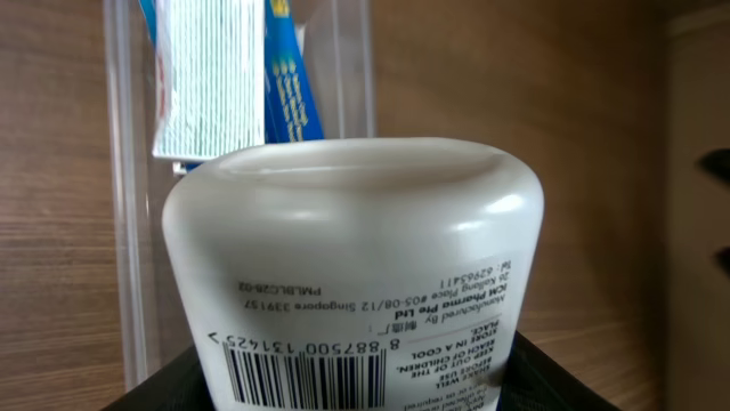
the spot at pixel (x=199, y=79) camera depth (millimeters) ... 177
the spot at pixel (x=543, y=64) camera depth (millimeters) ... 466
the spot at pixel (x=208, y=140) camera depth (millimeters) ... 181
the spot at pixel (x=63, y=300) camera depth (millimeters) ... 226
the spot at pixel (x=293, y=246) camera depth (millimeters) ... 50
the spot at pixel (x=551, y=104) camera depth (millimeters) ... 472
